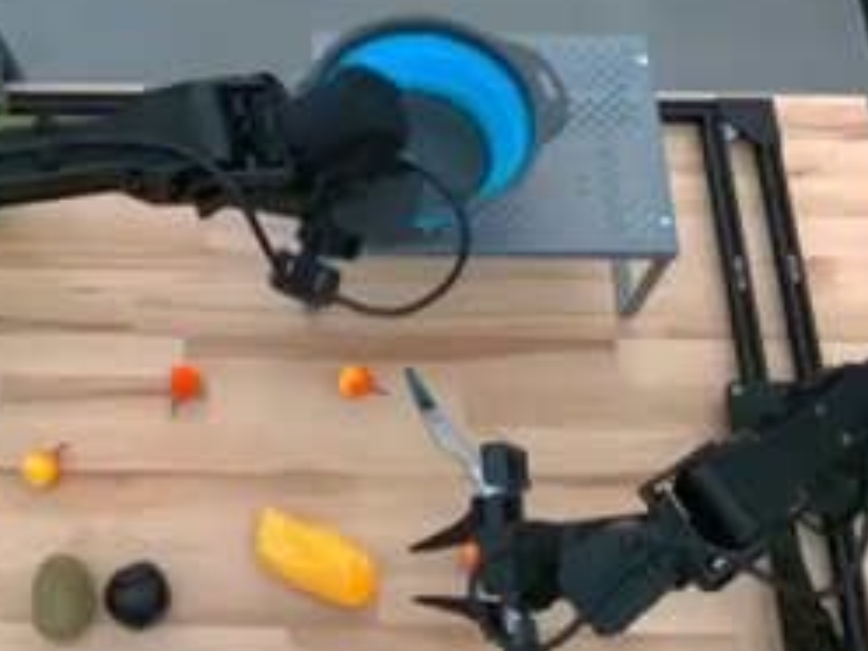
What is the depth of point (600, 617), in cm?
70.8
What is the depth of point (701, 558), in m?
0.736
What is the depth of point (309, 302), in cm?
85.9
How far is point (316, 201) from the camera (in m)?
0.806
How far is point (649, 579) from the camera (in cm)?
69.7
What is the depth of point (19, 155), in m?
0.697
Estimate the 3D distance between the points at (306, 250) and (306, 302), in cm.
4.2
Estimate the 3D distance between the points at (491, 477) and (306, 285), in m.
0.201
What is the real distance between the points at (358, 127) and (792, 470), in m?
0.360
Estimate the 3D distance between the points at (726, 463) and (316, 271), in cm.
32.0
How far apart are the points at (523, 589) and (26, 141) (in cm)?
44.7
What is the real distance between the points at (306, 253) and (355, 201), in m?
0.077
